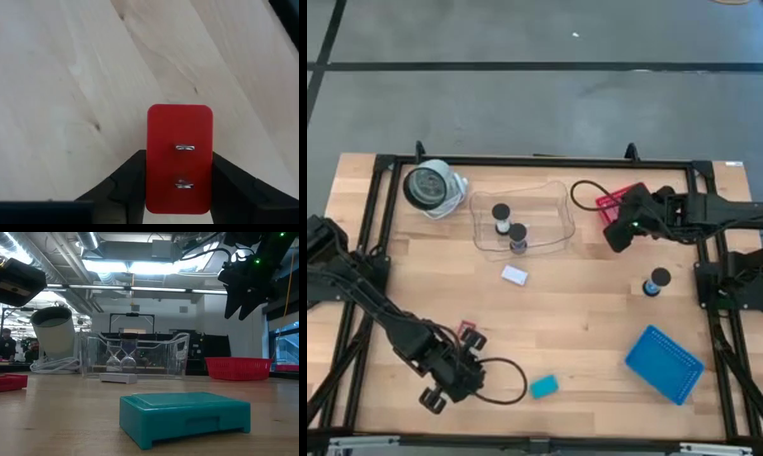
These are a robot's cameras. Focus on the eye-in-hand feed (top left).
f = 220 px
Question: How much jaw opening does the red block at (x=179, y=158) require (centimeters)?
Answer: 2.7 cm.

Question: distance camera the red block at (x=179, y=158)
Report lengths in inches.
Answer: 3.5 in.

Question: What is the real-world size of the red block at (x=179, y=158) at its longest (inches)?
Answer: 1.8 in.

